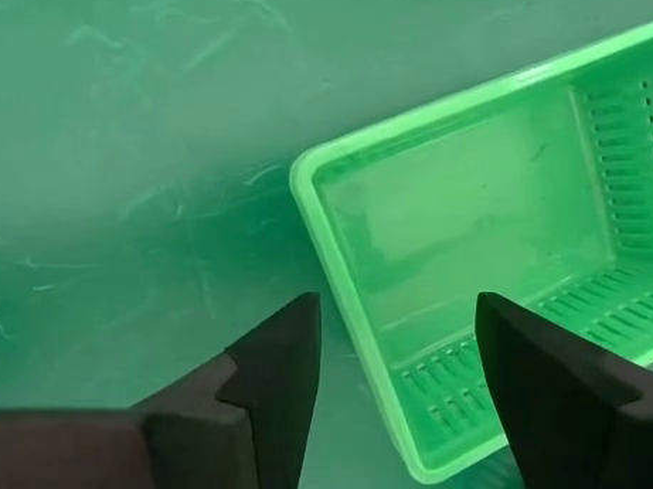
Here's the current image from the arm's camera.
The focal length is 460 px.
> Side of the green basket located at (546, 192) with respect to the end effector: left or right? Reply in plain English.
That's right.
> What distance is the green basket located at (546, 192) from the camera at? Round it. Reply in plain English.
Maybe 21 centimetres.
